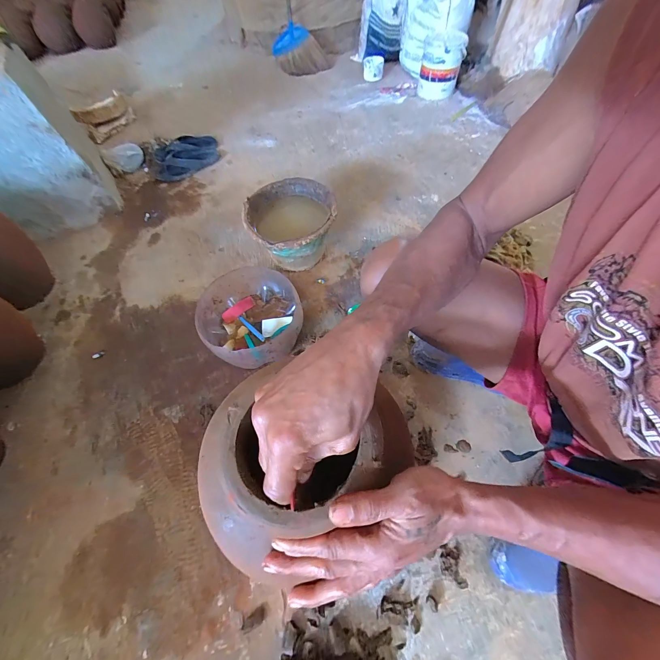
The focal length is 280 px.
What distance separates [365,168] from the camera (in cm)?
107.1

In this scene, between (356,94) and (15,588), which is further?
(356,94)

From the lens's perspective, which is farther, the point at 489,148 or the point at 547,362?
the point at 489,148

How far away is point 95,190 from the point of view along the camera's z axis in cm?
96.2

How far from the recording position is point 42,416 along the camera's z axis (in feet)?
2.20

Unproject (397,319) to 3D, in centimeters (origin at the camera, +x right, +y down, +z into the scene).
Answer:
(5.5, -0.8, 23.2)

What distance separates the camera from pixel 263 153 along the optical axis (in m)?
1.18

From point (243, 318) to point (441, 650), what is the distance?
751 mm

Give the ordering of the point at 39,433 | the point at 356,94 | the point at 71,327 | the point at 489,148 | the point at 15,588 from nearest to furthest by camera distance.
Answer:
the point at 15,588 < the point at 39,433 < the point at 71,327 < the point at 489,148 < the point at 356,94

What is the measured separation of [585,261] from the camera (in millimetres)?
236

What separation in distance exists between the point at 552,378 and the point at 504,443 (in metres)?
0.30

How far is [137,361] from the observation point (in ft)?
2.45

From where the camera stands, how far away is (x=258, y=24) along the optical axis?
1.53 meters

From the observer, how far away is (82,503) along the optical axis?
58.4 centimetres

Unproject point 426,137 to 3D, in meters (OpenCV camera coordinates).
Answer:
(0.390, -0.774, 1.140)

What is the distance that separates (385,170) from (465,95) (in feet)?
2.06

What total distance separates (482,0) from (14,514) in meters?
2.16

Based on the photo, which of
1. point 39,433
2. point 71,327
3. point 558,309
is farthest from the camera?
point 71,327

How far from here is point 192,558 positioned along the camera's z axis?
1.752 feet

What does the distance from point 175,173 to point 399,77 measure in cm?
111.3

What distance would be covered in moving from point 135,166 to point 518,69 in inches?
62.93

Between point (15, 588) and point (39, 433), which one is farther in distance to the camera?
point (39, 433)

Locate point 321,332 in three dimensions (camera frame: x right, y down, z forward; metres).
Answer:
(-0.022, 0.007, 0.756)
